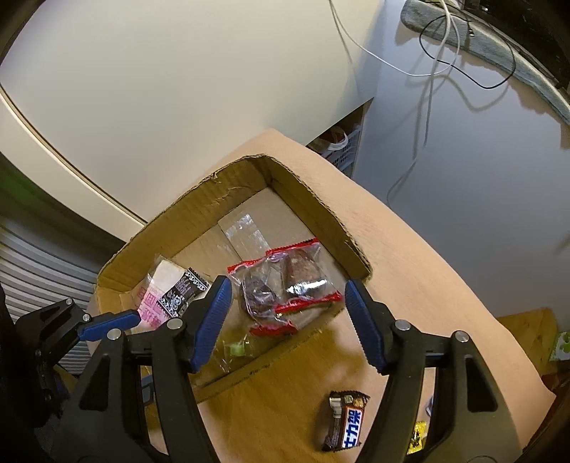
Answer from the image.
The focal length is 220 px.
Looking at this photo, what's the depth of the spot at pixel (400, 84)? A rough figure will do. 414 millimeters
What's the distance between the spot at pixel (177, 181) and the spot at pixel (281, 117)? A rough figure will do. 203 millimeters
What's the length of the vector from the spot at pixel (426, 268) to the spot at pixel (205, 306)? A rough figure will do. 221 millimeters
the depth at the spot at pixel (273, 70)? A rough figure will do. 261 millimeters
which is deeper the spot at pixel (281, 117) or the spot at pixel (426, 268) the spot at pixel (281, 117)
